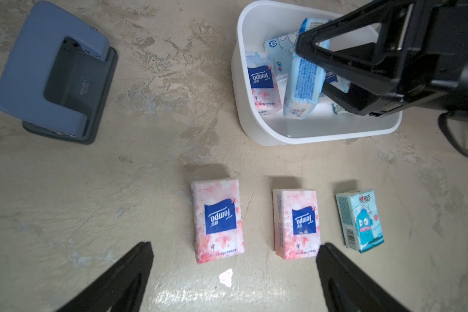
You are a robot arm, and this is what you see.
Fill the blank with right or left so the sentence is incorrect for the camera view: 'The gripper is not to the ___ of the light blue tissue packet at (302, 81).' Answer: left
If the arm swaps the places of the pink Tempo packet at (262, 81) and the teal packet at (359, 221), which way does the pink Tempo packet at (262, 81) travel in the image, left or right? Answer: right
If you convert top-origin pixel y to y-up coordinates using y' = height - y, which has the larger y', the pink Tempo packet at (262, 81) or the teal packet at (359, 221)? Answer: the pink Tempo packet
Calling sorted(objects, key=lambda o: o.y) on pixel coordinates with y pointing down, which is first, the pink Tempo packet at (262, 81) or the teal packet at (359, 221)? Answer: the pink Tempo packet
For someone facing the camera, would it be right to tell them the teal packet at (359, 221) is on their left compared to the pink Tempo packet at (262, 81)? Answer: yes
